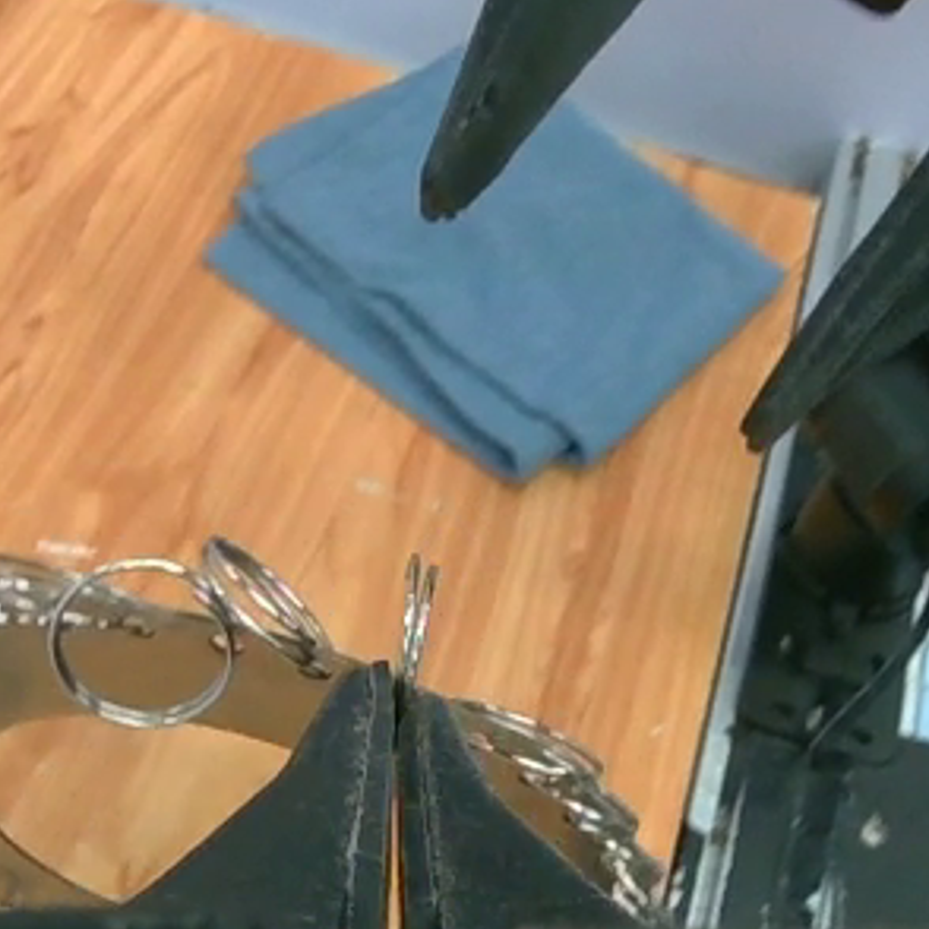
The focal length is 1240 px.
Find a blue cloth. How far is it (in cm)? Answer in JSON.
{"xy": [529, 327], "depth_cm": 62.8}
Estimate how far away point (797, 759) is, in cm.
53.8
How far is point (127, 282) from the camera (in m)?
0.64
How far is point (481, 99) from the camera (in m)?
0.18
